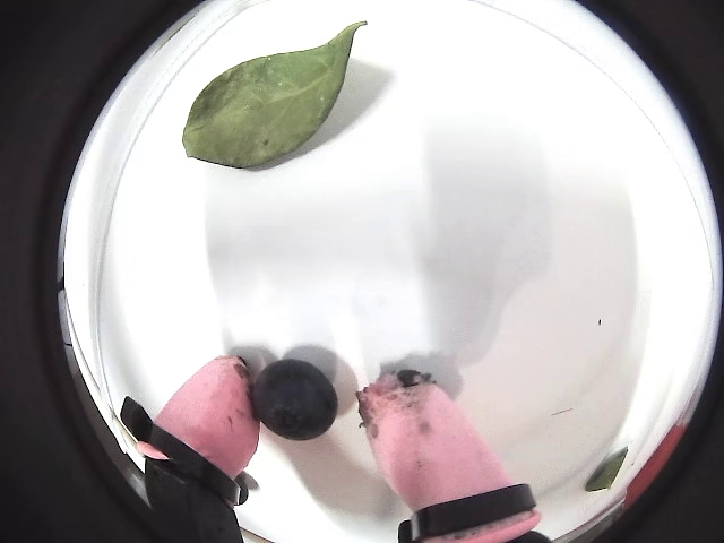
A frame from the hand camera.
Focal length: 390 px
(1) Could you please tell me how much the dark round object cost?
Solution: Sorry, the photo can't show its price.
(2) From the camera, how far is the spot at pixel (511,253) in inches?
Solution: 4.9 inches.
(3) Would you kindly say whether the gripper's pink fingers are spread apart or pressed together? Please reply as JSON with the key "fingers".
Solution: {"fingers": "spread apart"}
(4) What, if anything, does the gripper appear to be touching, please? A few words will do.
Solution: A dark, round, berry-like object, by the left finger.
